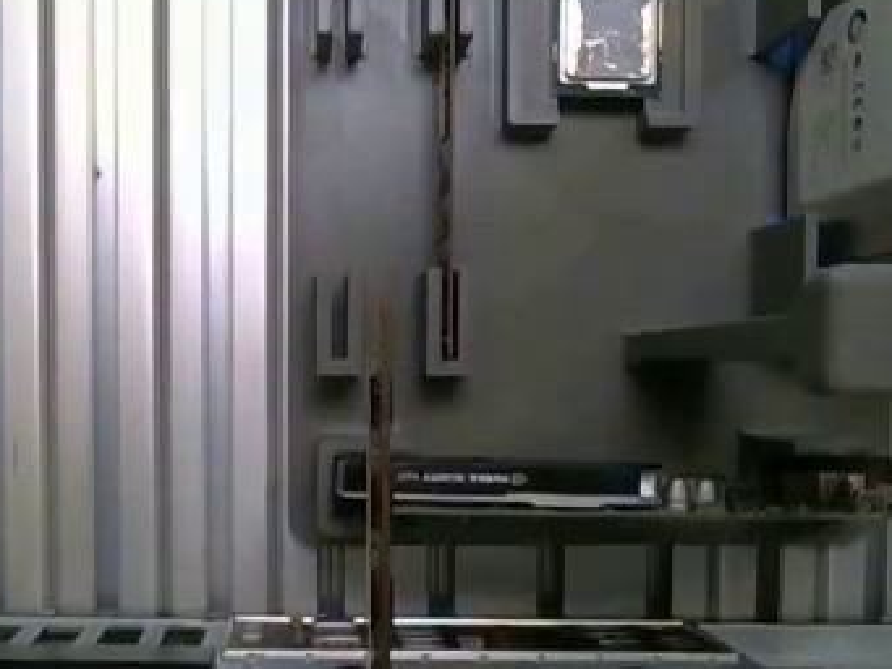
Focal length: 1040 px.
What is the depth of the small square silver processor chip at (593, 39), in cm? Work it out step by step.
Real size ~ 3.4 cm
Opposite edges: (555, 39), (657, 39)
Size in pixels = 657 - 555 = 102 px
Distance from the camera = focal length * real size / size in pixels = 1040 * 3.4 / 102 = 34.7 cm
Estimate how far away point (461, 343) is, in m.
0.336
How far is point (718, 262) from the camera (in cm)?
35.5
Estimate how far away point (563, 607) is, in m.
0.368
